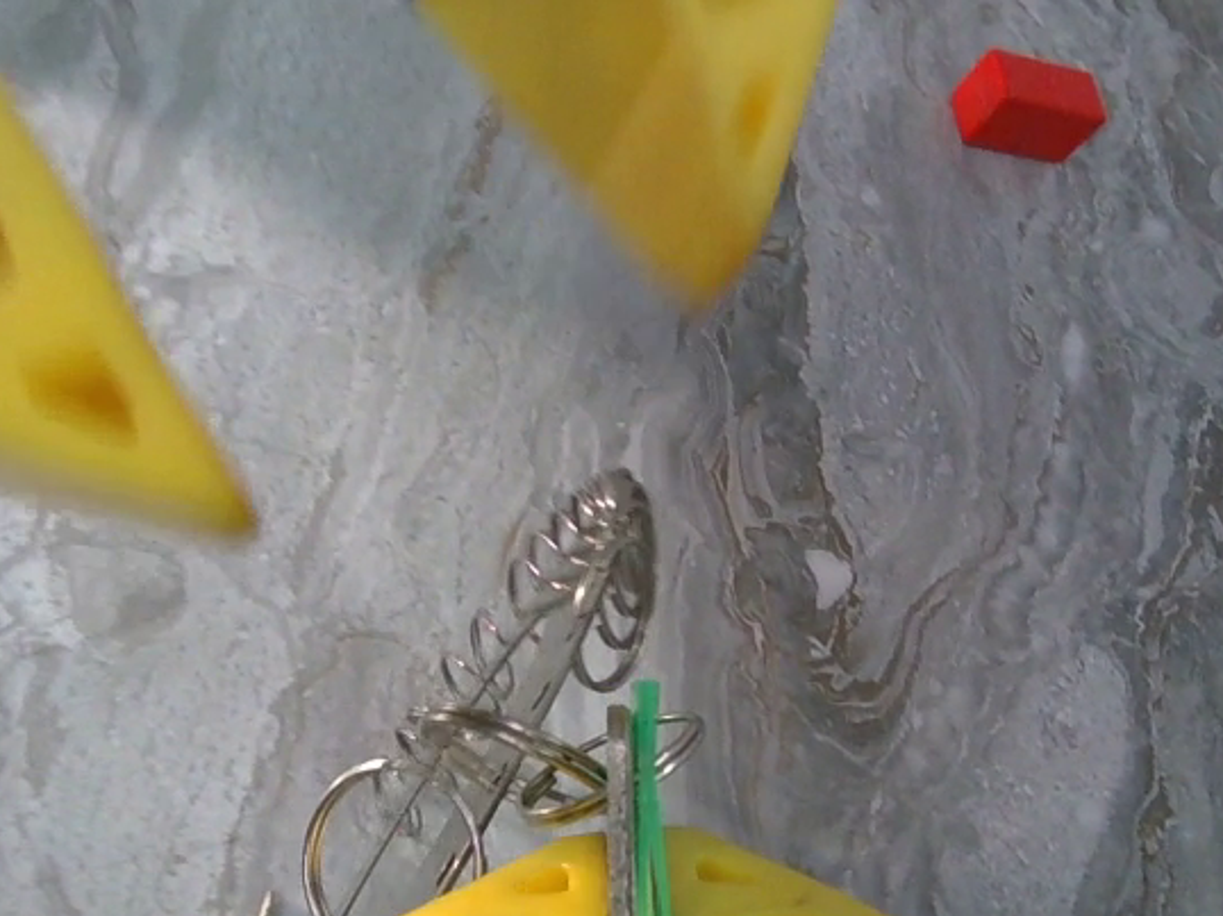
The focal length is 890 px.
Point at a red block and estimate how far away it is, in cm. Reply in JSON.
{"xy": [1028, 107], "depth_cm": 39.5}
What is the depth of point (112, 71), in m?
0.285
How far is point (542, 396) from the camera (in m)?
0.297
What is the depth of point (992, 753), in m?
0.310
